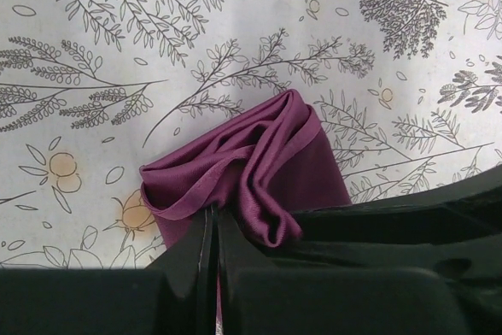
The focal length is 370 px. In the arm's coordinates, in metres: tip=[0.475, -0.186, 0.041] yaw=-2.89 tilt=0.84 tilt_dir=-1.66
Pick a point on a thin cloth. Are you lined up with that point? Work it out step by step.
Thin cloth: at (258, 167)
Where the gripper would land if it went straight down: (197, 200)
Offset right in the picture ≈ 0.016 m
Offset up in the picture ≈ 0.018 m
Picture right, in the arm's axes = (cos(yaw), sin(yaw)) = (cos(-2.89), sin(-2.89)) = (-0.969, -0.249)
Picture up, in the arm's axes = (-sin(yaw), cos(yaw)) = (0.249, -0.969)
Move = offset right · picture right + offset up · picture up = 0.016 · (-0.969, -0.249) + 0.018 · (0.249, -0.969) = (-0.011, -0.021) m
New position = tip + move = (0.475, -0.186) + (-0.011, -0.021) = (0.464, -0.207) m
Length of the move = √((-0.011)² + (-0.021)²) = 0.024 m
Lined up (within 0.02 m)? 0.024 ≥ 0.02, so no
